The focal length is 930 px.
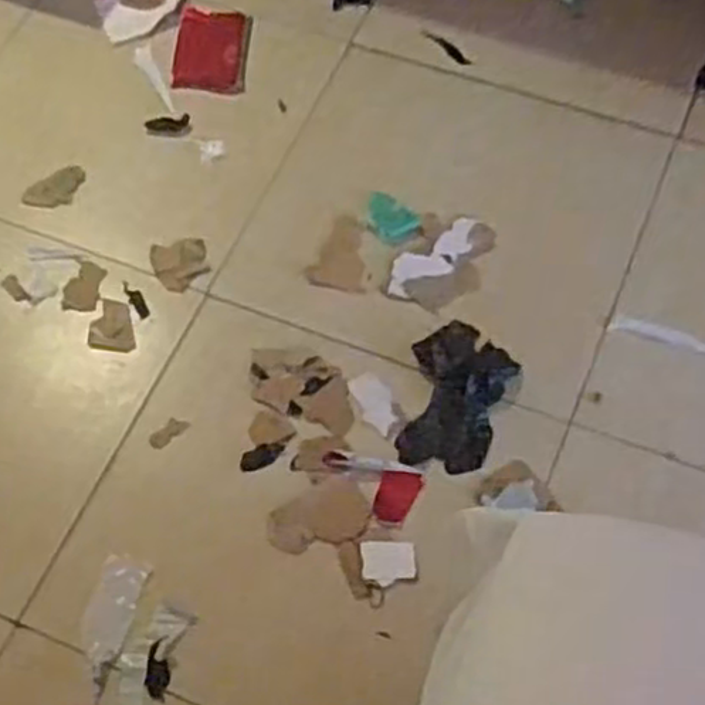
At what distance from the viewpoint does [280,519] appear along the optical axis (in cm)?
114.1

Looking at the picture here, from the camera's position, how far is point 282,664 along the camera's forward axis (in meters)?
1.042

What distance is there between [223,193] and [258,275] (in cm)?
13.4

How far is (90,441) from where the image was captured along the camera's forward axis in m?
1.156

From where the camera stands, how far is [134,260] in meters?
1.275

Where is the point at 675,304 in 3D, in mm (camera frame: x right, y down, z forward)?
(398, -48, 1243)

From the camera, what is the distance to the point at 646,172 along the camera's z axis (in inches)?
51.92

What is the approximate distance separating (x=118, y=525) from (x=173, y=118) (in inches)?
22.71

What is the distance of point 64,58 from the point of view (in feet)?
4.550

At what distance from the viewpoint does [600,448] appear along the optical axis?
1.180 metres

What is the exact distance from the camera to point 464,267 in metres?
1.278

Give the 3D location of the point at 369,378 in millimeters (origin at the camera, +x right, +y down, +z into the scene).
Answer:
(18, 40, 1225)

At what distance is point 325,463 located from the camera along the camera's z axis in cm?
117.7

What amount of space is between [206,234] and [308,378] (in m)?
0.248

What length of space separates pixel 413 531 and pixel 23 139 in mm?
769

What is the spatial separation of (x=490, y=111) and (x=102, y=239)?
554 millimetres

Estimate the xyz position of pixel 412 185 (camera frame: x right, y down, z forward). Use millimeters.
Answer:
(73, -213, 1332)
